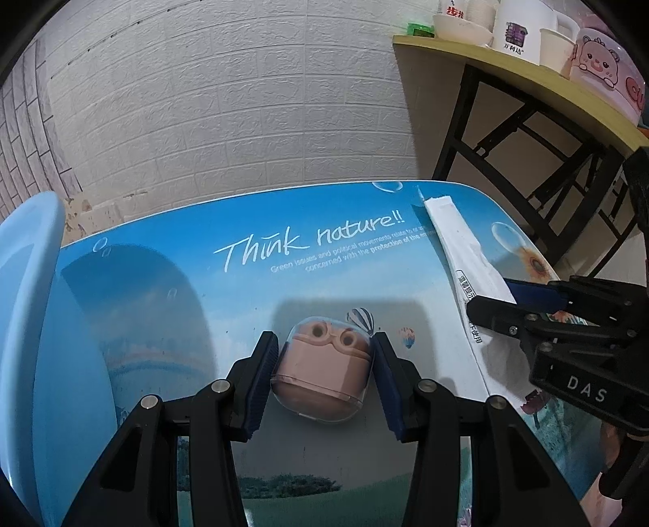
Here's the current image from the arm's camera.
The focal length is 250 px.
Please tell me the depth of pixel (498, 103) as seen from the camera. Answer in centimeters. 37.5
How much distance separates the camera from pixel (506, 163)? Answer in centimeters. 40.7
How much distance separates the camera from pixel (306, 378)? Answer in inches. 3.6
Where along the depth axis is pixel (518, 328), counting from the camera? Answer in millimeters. 98
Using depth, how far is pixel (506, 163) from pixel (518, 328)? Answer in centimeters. 51.7
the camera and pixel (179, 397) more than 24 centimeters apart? Nope
